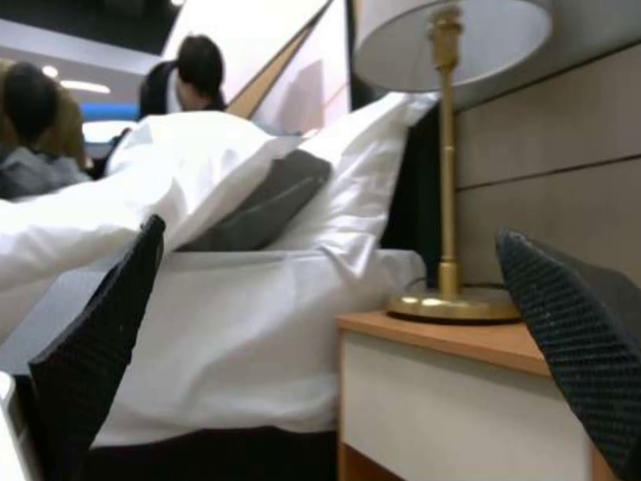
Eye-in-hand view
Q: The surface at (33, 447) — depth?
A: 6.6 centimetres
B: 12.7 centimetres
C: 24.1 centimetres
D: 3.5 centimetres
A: A: 6.6 centimetres
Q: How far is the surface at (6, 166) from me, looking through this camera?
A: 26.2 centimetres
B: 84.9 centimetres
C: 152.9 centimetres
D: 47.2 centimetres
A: D: 47.2 centimetres
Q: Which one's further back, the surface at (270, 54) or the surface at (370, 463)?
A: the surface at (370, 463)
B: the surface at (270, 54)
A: B: the surface at (270, 54)
